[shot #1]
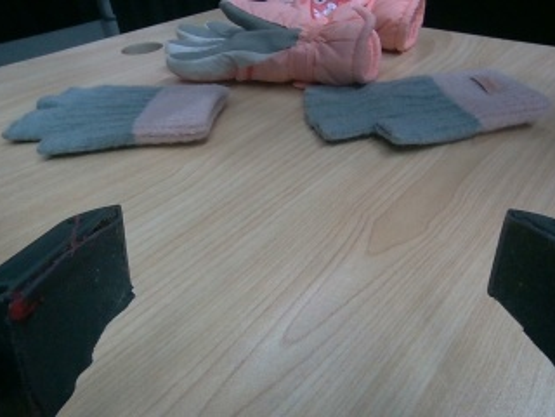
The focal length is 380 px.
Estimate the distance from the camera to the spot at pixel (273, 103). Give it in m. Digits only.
0.307
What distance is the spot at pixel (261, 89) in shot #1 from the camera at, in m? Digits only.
0.333
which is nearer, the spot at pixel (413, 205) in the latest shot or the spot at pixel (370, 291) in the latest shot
spot at pixel (370, 291) in the latest shot
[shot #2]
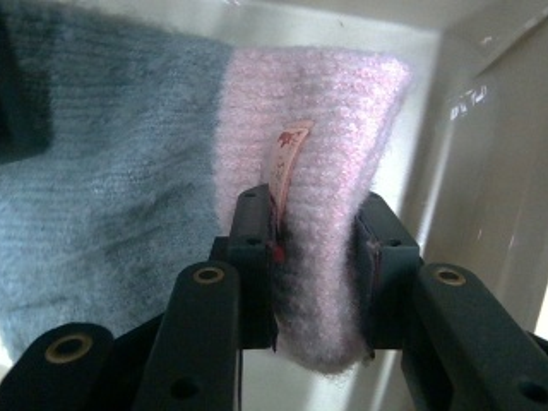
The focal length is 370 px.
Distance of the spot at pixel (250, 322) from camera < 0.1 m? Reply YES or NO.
YES.
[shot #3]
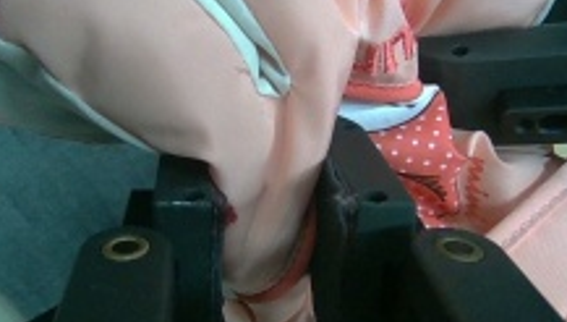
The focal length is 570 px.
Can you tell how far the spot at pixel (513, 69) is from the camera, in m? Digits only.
0.094
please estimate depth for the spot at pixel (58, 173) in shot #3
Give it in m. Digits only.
0.254
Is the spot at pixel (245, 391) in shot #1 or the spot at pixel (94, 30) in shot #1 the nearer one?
spot at pixel (245, 391) in shot #1
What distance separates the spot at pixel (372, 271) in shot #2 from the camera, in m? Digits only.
0.078
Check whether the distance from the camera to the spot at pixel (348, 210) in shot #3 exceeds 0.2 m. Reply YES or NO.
NO.
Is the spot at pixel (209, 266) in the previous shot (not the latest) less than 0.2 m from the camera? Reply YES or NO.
YES.
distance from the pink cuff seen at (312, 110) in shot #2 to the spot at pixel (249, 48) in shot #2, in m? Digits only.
0.049
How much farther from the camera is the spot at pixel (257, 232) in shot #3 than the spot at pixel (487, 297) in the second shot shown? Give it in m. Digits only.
0.022
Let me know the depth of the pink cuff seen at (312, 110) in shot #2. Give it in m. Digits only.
0.100
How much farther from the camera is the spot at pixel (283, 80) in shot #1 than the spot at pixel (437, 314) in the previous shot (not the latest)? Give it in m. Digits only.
0.261
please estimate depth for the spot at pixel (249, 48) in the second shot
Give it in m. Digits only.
0.133
